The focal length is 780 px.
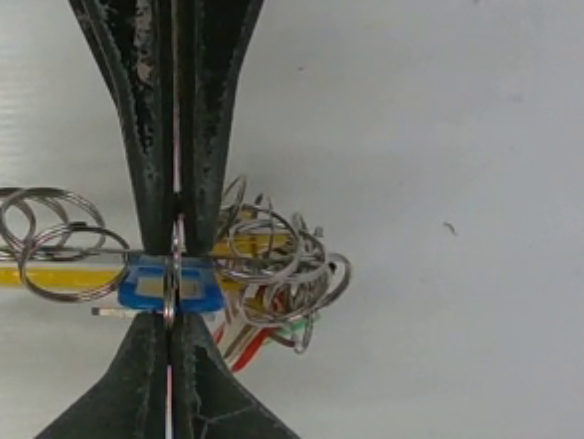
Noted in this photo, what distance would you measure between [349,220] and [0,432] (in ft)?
0.482

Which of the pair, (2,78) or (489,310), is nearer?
(2,78)

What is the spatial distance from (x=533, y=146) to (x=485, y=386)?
9.6cm

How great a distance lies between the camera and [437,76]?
31.7 centimetres

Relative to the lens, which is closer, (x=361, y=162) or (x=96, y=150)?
(x=96, y=150)

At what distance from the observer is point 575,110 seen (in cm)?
33.3

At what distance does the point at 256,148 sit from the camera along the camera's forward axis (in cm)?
29.2

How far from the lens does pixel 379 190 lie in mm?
304

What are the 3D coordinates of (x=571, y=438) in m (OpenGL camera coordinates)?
(0.106, -0.084, -0.313)

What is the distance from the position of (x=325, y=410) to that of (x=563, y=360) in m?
0.098

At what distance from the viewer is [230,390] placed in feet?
0.336

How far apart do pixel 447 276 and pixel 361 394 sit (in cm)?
5.6

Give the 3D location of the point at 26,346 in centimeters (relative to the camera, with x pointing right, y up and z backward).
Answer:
(-9.1, -4.4, -25.8)

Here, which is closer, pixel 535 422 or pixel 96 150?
pixel 96 150

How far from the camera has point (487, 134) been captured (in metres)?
0.320

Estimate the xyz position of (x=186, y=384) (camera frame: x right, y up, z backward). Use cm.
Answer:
(-1.4, -2.2, -10.2)

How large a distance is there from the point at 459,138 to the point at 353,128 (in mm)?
43

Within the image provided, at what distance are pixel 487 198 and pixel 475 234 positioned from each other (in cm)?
1.5

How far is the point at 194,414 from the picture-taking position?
0.092 meters

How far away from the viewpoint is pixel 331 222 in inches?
11.66

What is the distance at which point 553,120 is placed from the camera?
32.9 cm
